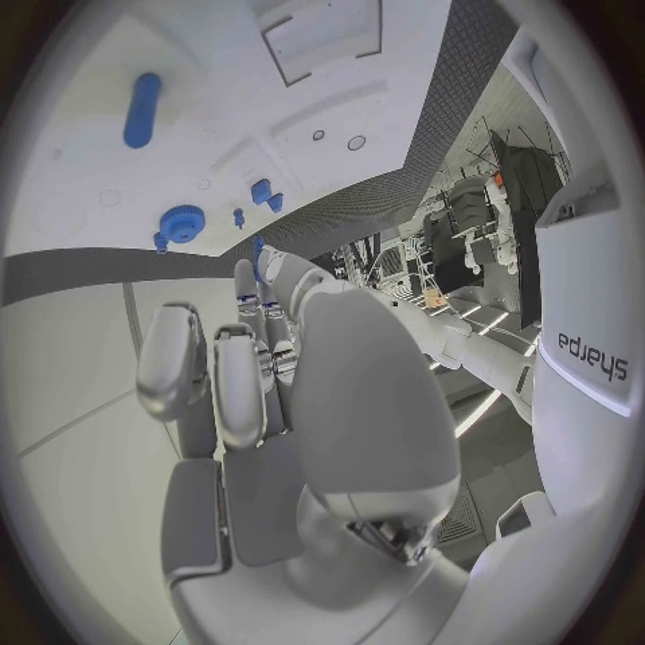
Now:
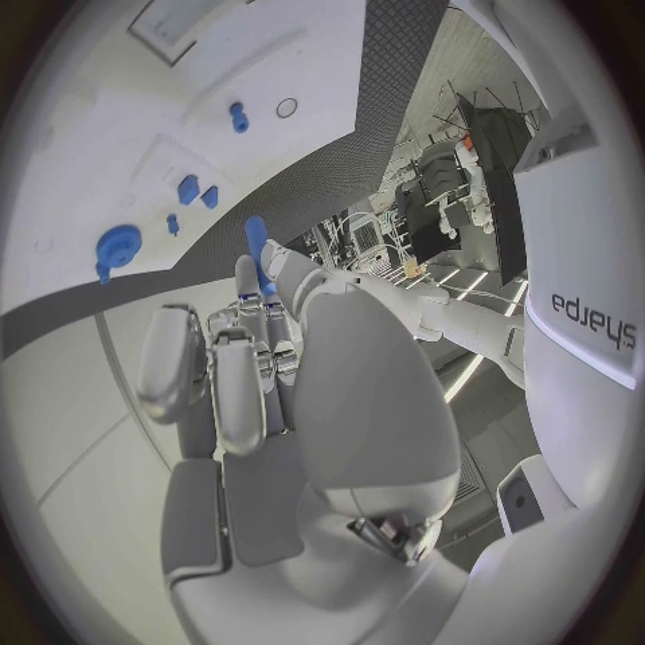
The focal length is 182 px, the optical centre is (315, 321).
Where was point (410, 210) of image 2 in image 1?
[436, 240]
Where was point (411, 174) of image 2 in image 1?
[441, 204]
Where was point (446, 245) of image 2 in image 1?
[469, 280]
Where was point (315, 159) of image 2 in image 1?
[365, 186]
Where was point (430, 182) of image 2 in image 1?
[459, 215]
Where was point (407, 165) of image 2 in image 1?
[437, 195]
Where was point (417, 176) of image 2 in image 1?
[446, 207]
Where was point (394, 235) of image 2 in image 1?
[418, 263]
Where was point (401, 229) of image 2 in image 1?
[425, 257]
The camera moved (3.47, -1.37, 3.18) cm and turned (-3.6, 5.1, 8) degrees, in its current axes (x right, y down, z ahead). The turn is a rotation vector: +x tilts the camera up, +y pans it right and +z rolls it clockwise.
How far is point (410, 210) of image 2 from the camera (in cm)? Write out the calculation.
In image 1: (436, 240)
Lens distortion: too large to triangulate
Depth by eye ≈ 217.8 cm
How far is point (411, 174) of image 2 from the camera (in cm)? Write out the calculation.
In image 1: (441, 204)
Lens distortion: too large to triangulate
Depth by eye ≈ 167.3 cm
